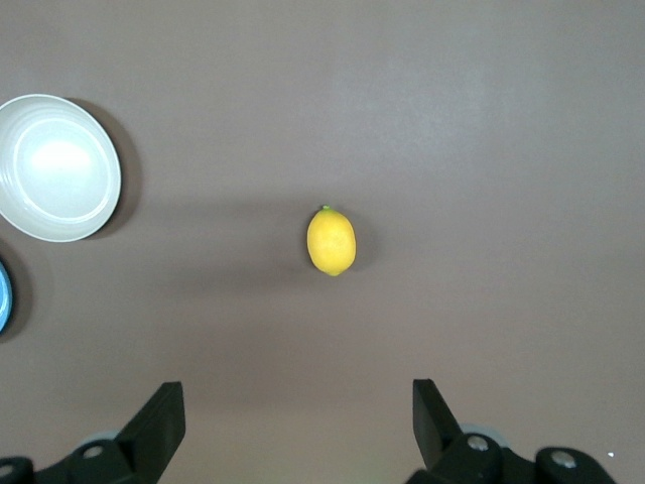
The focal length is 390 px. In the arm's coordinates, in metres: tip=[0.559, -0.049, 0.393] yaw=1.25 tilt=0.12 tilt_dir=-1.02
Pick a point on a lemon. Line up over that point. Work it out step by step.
Lemon: pixel (330, 232)
Spot straight below the gripper: (334, 236)
Offset right in the picture ≈ -0.005 m
Offset up in the picture ≈ 0.005 m
Picture right, in the arm's axes = (cos(yaw), sin(yaw)) = (cos(1.25), sin(1.25)) = (0.315, 0.949)
Picture up, in the arm's axes = (-sin(yaw), cos(yaw)) = (-0.949, 0.315)
Move = offset right × picture right + offset up × picture up = -0.005 × (0.315, 0.949) + 0.005 × (-0.949, 0.315) = (-0.006, -0.003) m
New position = tip + move = (0.559, -0.049) + (-0.006, -0.003) = (0.553, -0.052) m
Length of the move = √((-0.006)² + (-0.003)²) = 0.007 m
Lined up before moving (within 0.02 m)? 0.007 < 0.02, so yes
